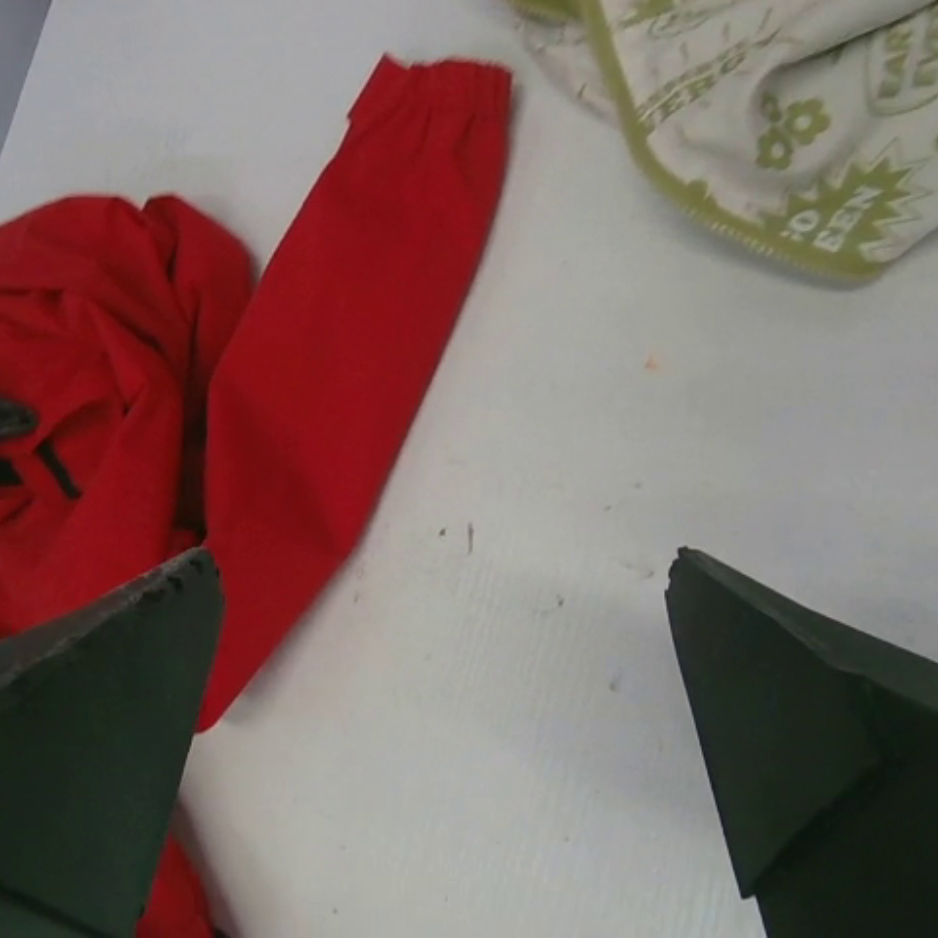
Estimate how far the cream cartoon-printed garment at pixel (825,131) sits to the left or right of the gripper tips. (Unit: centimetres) 14.4 centimetres to the right
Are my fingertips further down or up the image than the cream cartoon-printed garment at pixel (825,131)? down
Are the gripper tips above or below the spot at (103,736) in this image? above
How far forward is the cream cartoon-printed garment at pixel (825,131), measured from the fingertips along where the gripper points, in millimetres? 204 millimetres
